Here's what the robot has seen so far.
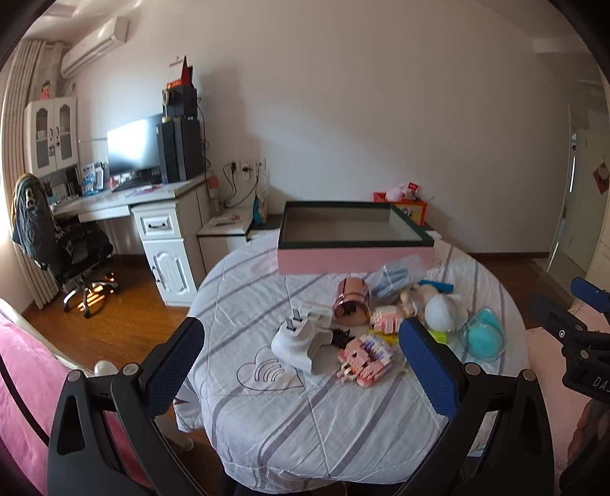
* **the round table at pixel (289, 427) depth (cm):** 17
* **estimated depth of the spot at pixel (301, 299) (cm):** 34
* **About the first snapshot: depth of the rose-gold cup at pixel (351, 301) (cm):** 28
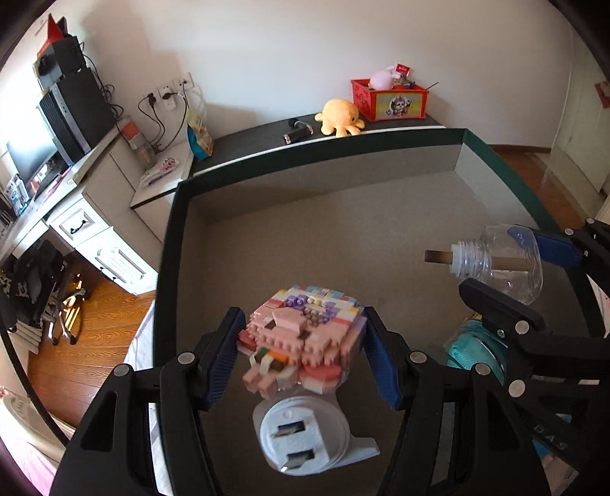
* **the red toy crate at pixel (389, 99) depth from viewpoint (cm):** 83
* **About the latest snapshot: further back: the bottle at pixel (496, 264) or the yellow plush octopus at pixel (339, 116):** yellow plush octopus
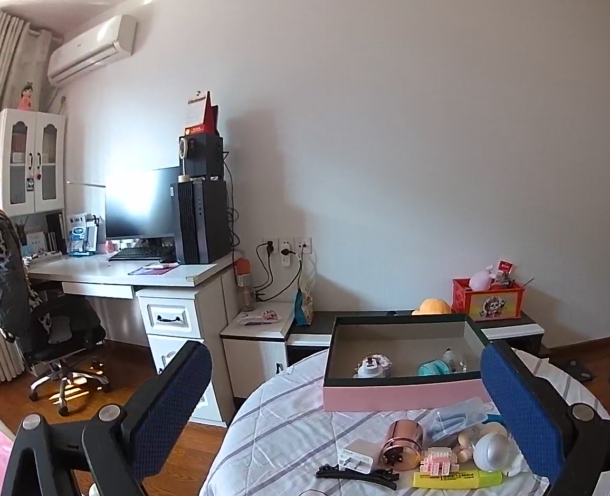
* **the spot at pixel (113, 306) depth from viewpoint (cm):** 200
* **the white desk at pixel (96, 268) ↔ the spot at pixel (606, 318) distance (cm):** 311
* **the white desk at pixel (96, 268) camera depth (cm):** 144
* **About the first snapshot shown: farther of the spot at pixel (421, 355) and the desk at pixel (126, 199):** desk at pixel (126, 199)
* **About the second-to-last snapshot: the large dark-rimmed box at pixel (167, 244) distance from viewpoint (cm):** 14
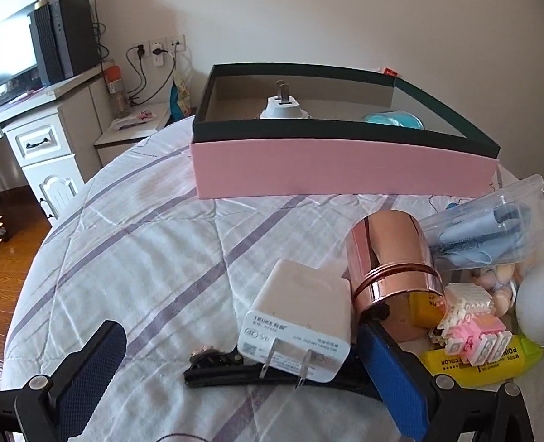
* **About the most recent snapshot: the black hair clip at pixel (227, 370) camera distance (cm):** 10
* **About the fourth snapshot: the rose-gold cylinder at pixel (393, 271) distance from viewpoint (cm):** 11
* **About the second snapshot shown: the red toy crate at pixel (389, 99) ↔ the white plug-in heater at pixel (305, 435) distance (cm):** 114
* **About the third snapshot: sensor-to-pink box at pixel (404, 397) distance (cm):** 42
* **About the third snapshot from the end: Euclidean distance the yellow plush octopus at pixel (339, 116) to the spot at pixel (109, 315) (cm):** 157
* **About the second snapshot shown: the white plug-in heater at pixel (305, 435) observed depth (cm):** 7
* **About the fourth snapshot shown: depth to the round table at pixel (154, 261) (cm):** 15
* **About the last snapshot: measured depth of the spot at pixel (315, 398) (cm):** 10
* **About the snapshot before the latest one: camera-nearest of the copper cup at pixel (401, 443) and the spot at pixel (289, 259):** copper cup at pixel (401, 443)
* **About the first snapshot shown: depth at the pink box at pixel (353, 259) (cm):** 39
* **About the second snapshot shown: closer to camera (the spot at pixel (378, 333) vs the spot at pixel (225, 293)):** spot at pixel (378, 333)
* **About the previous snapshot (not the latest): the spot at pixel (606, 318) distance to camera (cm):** 142
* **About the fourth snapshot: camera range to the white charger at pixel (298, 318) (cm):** 9
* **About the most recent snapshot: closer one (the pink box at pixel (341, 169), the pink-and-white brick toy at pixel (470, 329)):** pink-and-white brick toy
